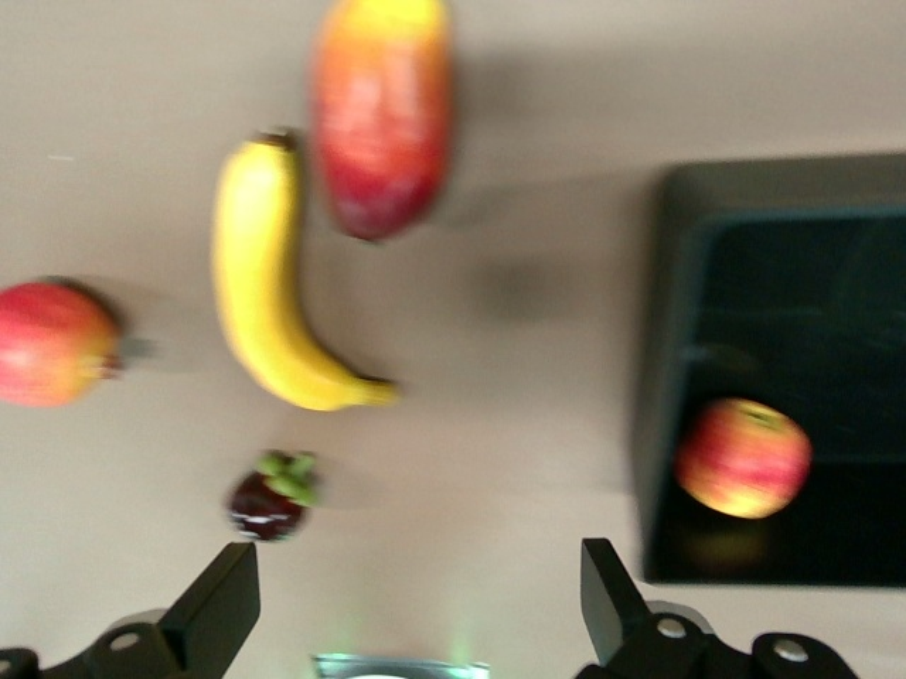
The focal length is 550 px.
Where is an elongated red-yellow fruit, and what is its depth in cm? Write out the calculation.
Location: (382, 60)
Edge pixels: (314, 120), (449, 120)
Size in pixels = 449 - 314 = 135 px
Physical size ≈ 6.3 cm
Distance from the camera = focal length * physical size / size in pixels = 550 * 6.3 / 135 = 25.7 cm
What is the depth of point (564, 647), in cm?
56.5
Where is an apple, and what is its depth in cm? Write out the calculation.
Location: (743, 459)
Edge pixels: (714, 509), (773, 410)
Size in pixels = sqrt((773 - 714)^2 + (509 - 410)^2) = 115 px
Physical size ≈ 7.3 cm
Distance from the camera = focal length * physical size / size in pixels = 550 * 7.3 / 115 = 34.9 cm
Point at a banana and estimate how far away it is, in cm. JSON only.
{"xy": [259, 190], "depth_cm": 28.8}
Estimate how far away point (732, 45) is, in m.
0.264
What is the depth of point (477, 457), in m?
0.425
